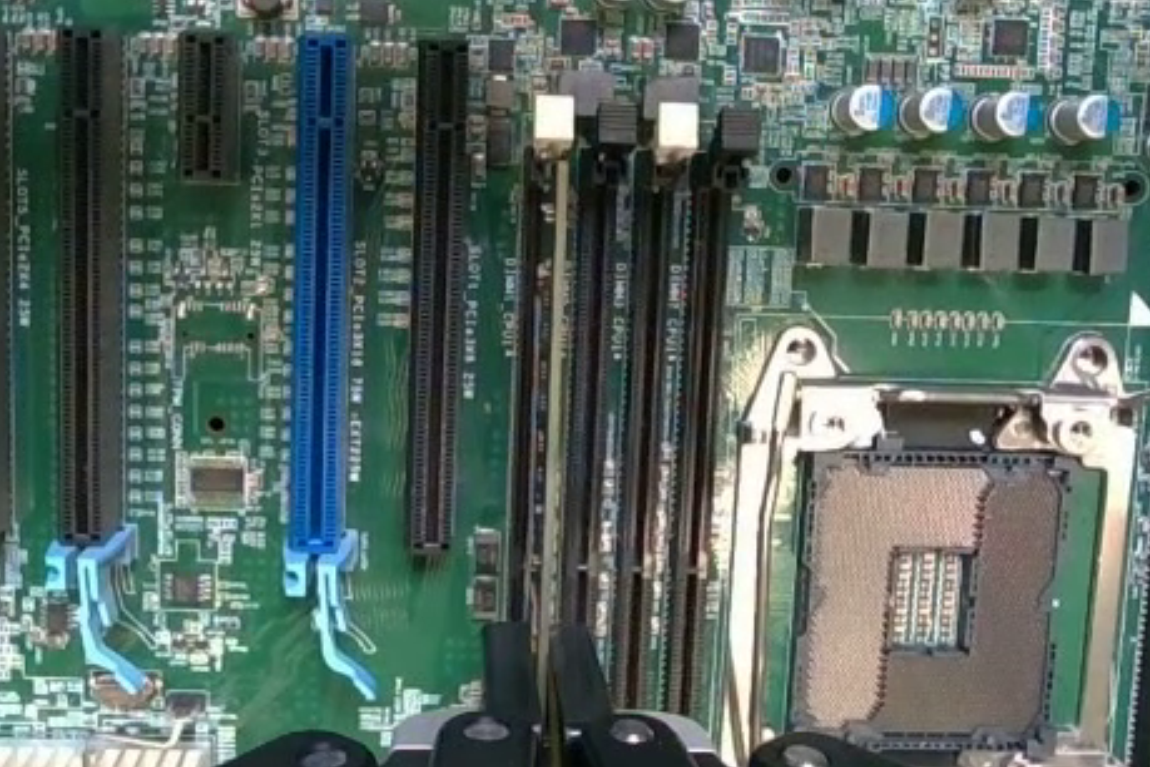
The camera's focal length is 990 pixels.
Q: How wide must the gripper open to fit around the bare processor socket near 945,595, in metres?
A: Probably around 0.049 m.
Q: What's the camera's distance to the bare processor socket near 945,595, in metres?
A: The camera is 0.190 m from the bare processor socket near 945,595.
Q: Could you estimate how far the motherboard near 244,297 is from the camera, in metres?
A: Depth: 0.182 m.
